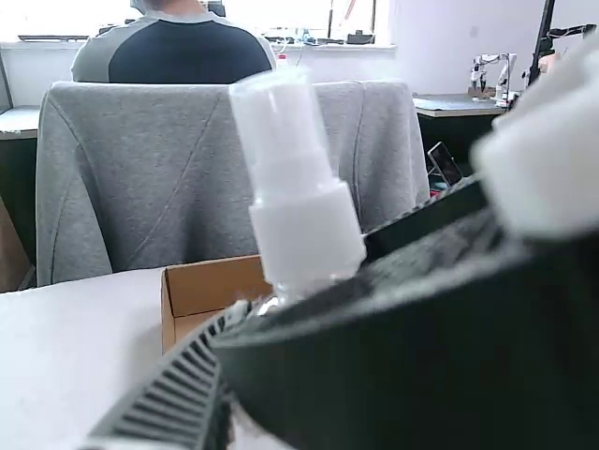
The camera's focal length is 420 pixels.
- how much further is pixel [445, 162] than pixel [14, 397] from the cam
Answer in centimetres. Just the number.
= 155.7
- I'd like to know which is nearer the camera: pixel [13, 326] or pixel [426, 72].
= pixel [13, 326]
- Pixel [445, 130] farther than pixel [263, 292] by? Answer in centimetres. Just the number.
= 176.8
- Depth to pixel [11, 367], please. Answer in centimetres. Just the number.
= 35.6
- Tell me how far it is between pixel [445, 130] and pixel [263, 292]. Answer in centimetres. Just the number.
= 201.2
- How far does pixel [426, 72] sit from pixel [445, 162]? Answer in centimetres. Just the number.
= 95.9
